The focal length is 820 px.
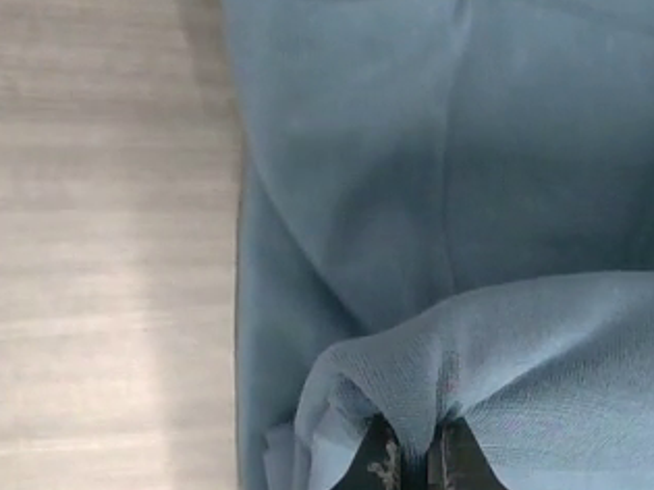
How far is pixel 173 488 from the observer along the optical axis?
249mm

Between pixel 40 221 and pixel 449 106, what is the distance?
0.107 meters

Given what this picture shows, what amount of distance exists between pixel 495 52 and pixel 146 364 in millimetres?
127

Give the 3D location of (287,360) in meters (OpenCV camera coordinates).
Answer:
(-0.011, 0.032, 0.230)

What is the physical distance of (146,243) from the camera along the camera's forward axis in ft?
0.719

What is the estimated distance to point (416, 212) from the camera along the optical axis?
226mm

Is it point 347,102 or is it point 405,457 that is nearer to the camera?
point 405,457

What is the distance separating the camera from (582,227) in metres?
0.242

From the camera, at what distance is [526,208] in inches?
9.29

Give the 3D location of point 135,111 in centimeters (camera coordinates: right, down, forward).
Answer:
(-4.5, -3.2, 20.7)

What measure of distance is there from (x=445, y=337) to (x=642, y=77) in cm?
13.1

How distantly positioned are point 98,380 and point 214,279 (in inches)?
1.67

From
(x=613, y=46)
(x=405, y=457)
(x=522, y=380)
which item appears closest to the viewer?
(x=405, y=457)

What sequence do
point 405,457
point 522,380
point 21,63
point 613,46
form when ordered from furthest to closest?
point 613,46, point 21,63, point 522,380, point 405,457

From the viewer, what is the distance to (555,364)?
157 millimetres

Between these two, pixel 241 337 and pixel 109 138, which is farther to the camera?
pixel 241 337

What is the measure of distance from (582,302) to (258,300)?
0.097m

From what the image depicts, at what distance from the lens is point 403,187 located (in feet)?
0.733

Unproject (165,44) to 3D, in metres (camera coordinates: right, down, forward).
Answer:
(-0.037, -0.046, 0.203)

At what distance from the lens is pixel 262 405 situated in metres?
0.238

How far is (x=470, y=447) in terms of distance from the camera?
0.118 metres

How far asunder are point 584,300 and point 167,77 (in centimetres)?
11.2
